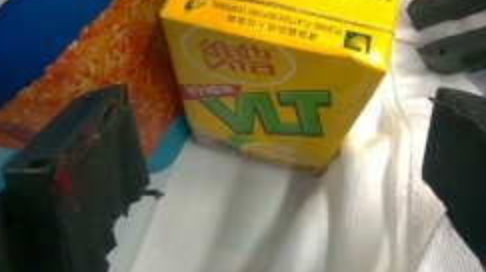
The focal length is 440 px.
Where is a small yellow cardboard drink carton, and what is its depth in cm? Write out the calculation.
Pixel: (279, 11)
Edges: (165, 23), (384, 71)
Apparent size = √((384 − 165)² + (71 − 23)²) = 224 px
Physical size ≈ 6.0 cm
Distance = focal length × physical size ÷ apparent size = 440 × 6.0 ÷ 224 = 11.8 cm
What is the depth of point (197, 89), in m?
0.153
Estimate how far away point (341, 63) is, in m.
0.116
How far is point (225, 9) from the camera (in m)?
0.119
